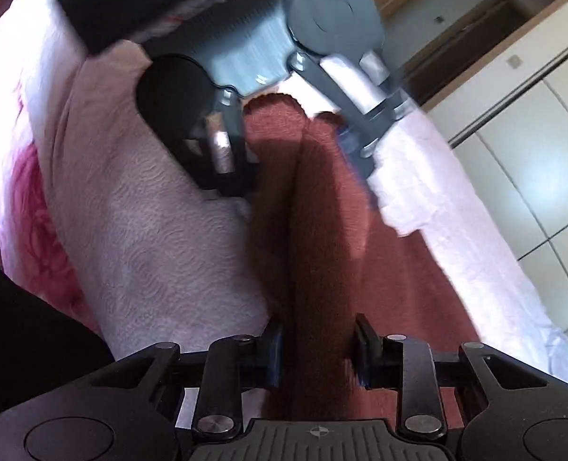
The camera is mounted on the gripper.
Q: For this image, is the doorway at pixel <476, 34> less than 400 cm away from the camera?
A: Yes
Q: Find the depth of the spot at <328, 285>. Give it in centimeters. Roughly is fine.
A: 12 cm
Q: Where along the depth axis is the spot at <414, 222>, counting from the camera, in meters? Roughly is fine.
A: 0.58 m
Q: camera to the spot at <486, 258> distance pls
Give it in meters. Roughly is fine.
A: 0.84 m
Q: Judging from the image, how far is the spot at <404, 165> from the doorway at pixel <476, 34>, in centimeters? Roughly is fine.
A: 325 cm
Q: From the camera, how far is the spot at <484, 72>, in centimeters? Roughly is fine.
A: 196 cm
